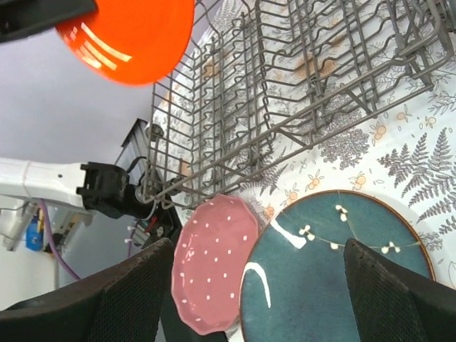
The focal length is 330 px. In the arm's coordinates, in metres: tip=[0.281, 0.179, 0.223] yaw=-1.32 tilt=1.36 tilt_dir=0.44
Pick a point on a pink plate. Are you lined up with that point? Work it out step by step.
Pink plate: pixel (219, 236)
Going straight down, the gripper lands at: (413, 294)
Offset right in the picture ≈ -0.260 m
Offset up in the picture ≈ 0.108 m
Picture right, in the arm's axes = (cos(yaw), sin(yaw)) = (cos(-1.32), sin(-1.32)) = (0.248, -0.969)
Picture up, in the arm's axes = (-sin(yaw), cos(yaw)) = (0.969, 0.248)
Move = offset right × picture right + offset up × picture up = -0.260 × (0.248, -0.969) + 0.108 × (0.969, 0.248) = (0.040, 0.279) m
Goal = tip + move = (0.281, 0.179) + (0.040, 0.279) = (0.321, 0.458) m
Length of the move = √(0.040² + 0.279²) = 0.282 m
Lined up (within 0.02 m)? 0.282 ≥ 0.02, so no
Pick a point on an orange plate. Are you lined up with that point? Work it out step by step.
Orange plate: pixel (133, 41)
Going straight down, the gripper lands at: (413, 294)
Offset right in the picture ≈ -0.116 m
Offset up in the picture ≈ 0.196 m
Picture right, in the arm's axes = (cos(yaw), sin(yaw)) = (cos(-1.32), sin(-1.32)) = (0.248, -0.969)
Picture up, in the arm's axes = (-sin(yaw), cos(yaw)) = (0.969, 0.248)
Move = offset right × picture right + offset up × picture up = -0.116 × (0.248, -0.969) + 0.196 × (0.969, 0.248) = (0.161, 0.161) m
Goal = tip + move = (0.281, 0.179) + (0.161, 0.161) = (0.442, 0.340) m
Length of the move = √(0.161² + 0.161²) = 0.228 m
Lined up (within 0.02 m)? 0.228 ≥ 0.02, so no
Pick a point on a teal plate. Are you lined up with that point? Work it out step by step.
Teal plate: pixel (302, 338)
Going straight down, the gripper lands at: (413, 294)
Offset right in the picture ≈ -0.113 m
Offset up in the picture ≈ -0.036 m
Picture right, in the arm's axes = (cos(yaw), sin(yaw)) = (cos(-1.32), sin(-1.32)) = (0.248, -0.969)
Picture up, in the arm's axes = (-sin(yaw), cos(yaw)) = (0.969, 0.248)
Move = offset right × picture right + offset up × picture up = -0.113 × (0.248, -0.969) + (-0.036) × (0.969, 0.248) = (-0.063, 0.101) m
Goal = tip + move = (0.281, 0.179) + (-0.063, 0.101) = (0.218, 0.280) m
Length of the move = √((-0.063)² + 0.101²) = 0.119 m
Lined up (within 0.02 m)? 0.119 ≥ 0.02, so no
